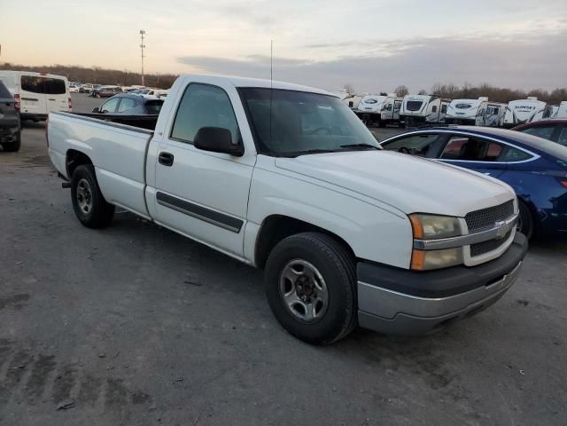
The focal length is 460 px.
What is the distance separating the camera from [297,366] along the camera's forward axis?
3.07 metres

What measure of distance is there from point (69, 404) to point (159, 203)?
7.15 feet

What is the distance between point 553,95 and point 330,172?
297 ft

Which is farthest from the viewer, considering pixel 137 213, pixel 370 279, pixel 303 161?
pixel 137 213

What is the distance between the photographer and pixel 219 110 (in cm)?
402

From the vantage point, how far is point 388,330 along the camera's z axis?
2.88m

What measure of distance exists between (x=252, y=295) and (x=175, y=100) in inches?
78.1

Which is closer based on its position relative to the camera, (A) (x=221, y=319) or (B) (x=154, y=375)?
(B) (x=154, y=375)

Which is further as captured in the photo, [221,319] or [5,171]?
[5,171]

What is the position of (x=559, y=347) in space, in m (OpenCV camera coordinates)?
(2.14, 1.04, 3.55)

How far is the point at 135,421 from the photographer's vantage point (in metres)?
2.49

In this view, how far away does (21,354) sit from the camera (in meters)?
3.03

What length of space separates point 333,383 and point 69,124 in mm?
4699

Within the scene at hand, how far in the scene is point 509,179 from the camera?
591cm

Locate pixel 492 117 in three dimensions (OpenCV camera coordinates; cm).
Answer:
(1608, -734, 3531)

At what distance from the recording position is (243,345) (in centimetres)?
330

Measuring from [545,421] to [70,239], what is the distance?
16.2 ft

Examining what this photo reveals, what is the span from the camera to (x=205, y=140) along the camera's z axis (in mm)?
3441

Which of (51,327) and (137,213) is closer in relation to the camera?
(51,327)

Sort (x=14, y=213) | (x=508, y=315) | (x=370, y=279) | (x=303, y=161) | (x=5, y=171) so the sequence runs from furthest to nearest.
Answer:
(x=5, y=171)
(x=14, y=213)
(x=508, y=315)
(x=303, y=161)
(x=370, y=279)

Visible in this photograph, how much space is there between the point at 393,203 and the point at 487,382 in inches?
54.2

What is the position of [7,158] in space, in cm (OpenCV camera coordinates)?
(-658, -130, 1093)

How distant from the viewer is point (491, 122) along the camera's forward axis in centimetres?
3538
